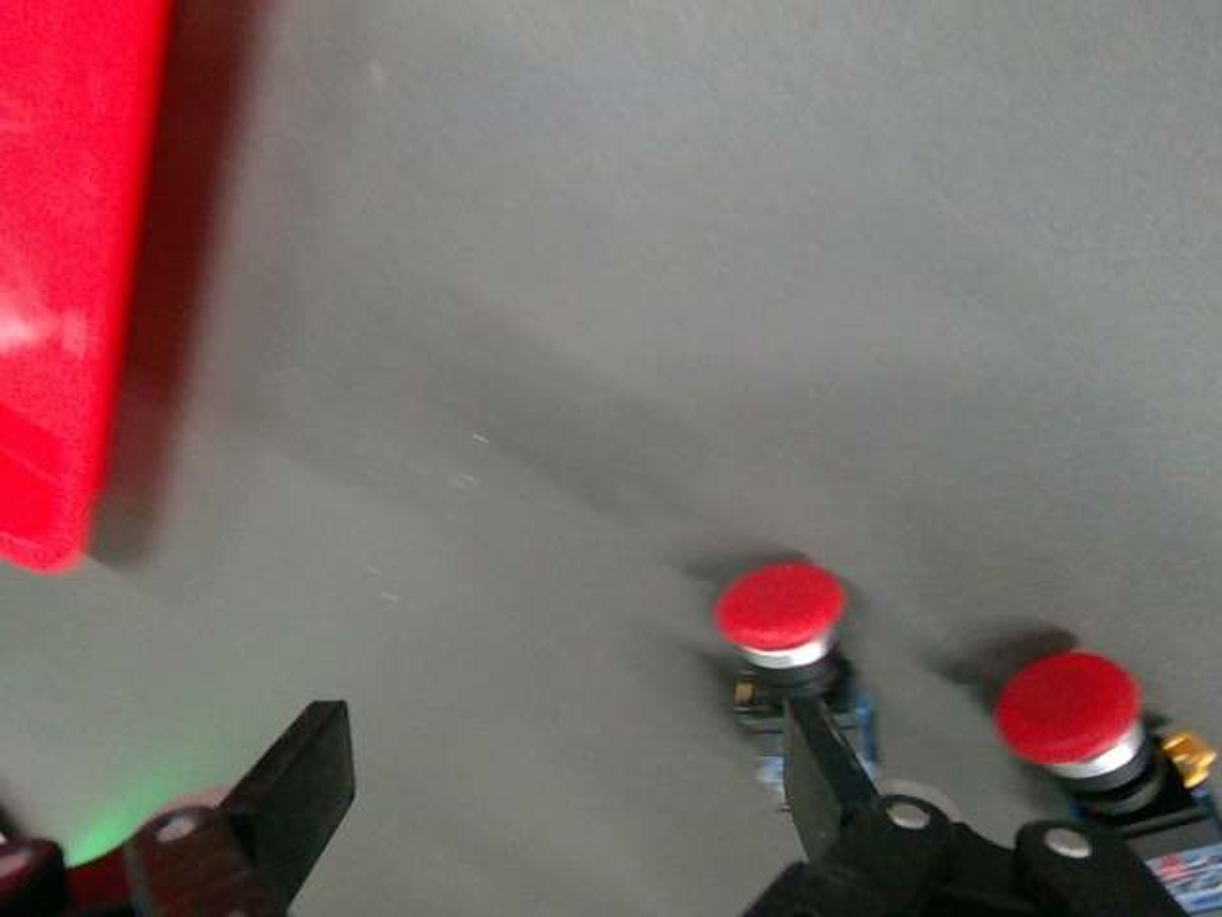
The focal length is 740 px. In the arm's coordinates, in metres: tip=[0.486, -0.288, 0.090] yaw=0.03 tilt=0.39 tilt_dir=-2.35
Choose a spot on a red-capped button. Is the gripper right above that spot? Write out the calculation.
Red-capped button: at (1072, 705)
Going straight down, the gripper lands at: (670, 548)
Gap right in the picture ~ 0.122 m
Gap up in the picture ~ -0.024 m
Picture right, in the arm's axes = (cos(yaw), sin(yaw)) = (cos(0.03), sin(0.03)) = (1.000, 0.030)
Picture up, in the arm's axes = (-sin(yaw), cos(yaw)) = (-0.030, 1.000)
Move = gap right * picture right + gap up * picture up = 0.122 * (1.000, 0.030) + (-0.024) * (-0.030, 1.000) = (0.123, -0.020) m
New position = tip + move = (0.486, -0.288) + (0.123, -0.020) = (0.609, -0.308) m
Distance to move = sqrt(0.123**2 + (-0.020)**2) = 0.125 m
Lined up (within 0.02 m)? 0.125 >= 0.02, so no
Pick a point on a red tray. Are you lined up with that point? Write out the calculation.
Red tray: at (79, 58)
Going straight down, the gripper lands at: (670, 548)
Gap right in the picture ~ -0.203 m
Gap up in the picture ~ 0.162 m
Picture right, in the arm's axes = (cos(yaw), sin(yaw)) = (cos(0.03), sin(0.03)) = (1.000, 0.030)
Picture up, in the arm's axes = (-sin(yaw), cos(yaw)) = (-0.030, 1.000)
Move = gap right * picture right + gap up * picture up = -0.203 * (1.000, 0.030) + 0.162 * (-0.030, 1.000) = (-0.208, 0.156) m
New position = tip + move = (0.486, -0.288) + (-0.208, 0.156) = (0.278, -0.132) m
Distance to move = sqrt((-0.208)**2 + 0.156**2) = 0.260 m
Lined up (within 0.02 m)? 0.260 >= 0.02, so no
